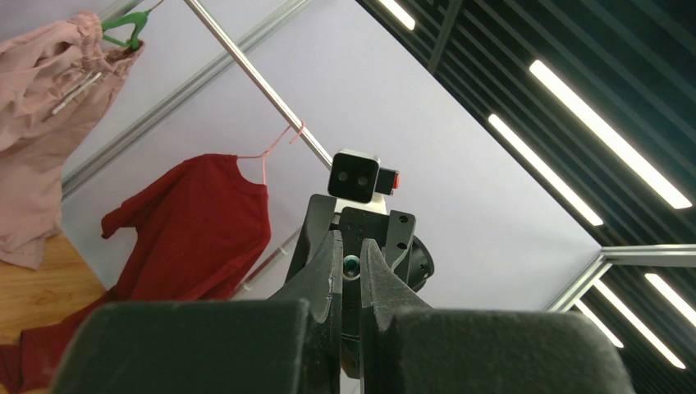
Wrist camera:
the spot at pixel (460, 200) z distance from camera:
86.8 cm
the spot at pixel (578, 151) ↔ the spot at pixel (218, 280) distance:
235.7 cm
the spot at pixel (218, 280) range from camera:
54.1 cm
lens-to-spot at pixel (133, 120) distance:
88.4 cm
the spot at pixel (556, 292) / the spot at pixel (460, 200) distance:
30.9 cm
